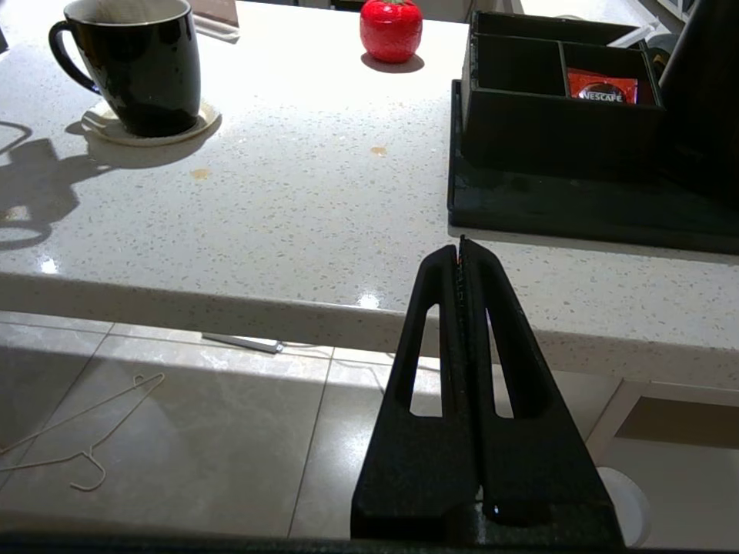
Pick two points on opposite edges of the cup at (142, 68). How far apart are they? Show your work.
Physical size ≈ 12.0 cm
Opposite edges: (61, 68), (198, 68)
Size in the image = 198 - 61 = 137 px
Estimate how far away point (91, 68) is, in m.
0.391
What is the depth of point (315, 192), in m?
0.389
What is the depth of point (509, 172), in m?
0.421
